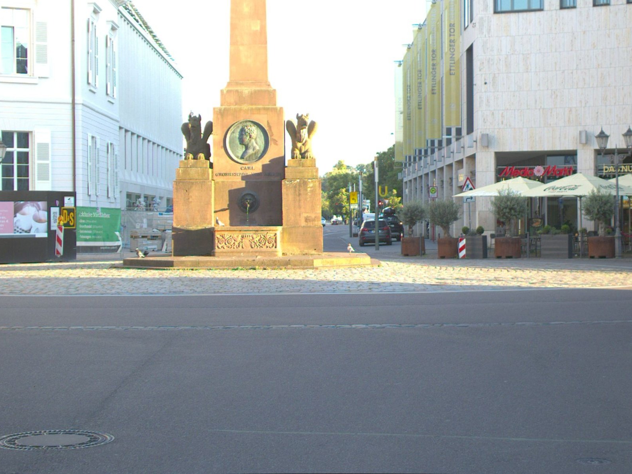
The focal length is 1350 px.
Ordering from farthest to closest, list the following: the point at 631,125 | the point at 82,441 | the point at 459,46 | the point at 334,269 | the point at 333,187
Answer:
the point at 459,46, the point at 631,125, the point at 333,187, the point at 334,269, the point at 82,441

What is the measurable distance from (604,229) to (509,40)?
9.19 meters

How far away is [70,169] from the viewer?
59078 mm

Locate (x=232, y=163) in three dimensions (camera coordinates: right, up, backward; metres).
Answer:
(-2.05, 1.79, -33.12)

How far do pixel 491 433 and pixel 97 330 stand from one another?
29.3 feet

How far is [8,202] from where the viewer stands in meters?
47.1

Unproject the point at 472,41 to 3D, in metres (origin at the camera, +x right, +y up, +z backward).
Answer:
(7.49, 9.29, -64.66)

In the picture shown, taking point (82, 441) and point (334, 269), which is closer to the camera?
point (82, 441)

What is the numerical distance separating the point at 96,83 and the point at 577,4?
21210 mm

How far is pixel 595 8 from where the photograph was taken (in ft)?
188

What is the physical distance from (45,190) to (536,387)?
49.0 meters

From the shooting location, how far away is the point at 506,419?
997 centimetres

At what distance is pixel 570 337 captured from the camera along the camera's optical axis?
636 inches

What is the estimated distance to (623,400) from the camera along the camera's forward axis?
1104 cm

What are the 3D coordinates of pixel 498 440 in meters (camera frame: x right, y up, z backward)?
(1.22, -1.34, -9.00)

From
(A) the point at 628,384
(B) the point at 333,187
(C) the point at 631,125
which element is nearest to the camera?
(A) the point at 628,384

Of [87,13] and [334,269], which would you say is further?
[87,13]

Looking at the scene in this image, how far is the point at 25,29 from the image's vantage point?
58330 millimetres

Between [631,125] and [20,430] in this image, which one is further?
[631,125]

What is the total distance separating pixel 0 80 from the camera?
189 feet

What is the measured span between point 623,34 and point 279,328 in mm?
42573

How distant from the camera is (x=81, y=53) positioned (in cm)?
5922

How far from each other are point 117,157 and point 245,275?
3868cm
